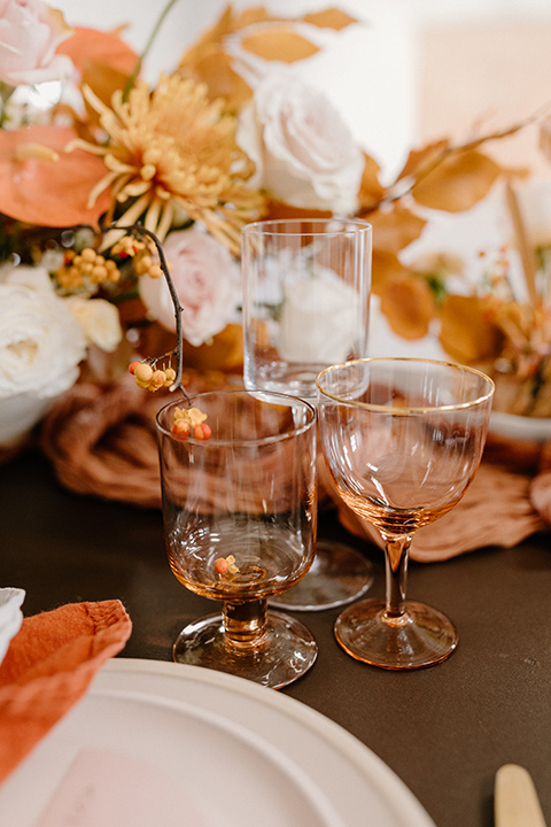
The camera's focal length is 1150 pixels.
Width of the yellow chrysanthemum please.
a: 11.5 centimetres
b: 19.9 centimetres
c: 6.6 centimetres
a
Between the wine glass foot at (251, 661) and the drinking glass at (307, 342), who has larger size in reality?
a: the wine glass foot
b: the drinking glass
b
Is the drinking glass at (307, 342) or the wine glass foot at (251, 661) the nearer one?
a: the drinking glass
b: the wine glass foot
b
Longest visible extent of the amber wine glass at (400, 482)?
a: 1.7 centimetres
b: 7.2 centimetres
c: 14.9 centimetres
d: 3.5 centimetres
c
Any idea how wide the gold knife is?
1.7 centimetres
